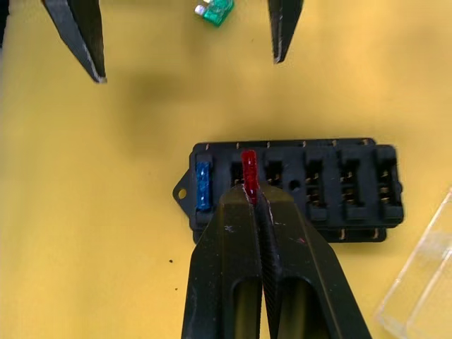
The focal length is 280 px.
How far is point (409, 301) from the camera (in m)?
0.13
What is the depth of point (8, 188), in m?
0.15
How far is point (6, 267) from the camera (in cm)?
14.1
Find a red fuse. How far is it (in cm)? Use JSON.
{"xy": [248, 155], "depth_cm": 10.9}
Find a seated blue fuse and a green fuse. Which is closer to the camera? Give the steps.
Seated blue fuse: pixel (203, 167), depth ≈ 12.0 cm
Green fuse: pixel (209, 12), depth ≈ 15.8 cm
Compare the depths: 12.0 < 15.8
Closer: seated blue fuse
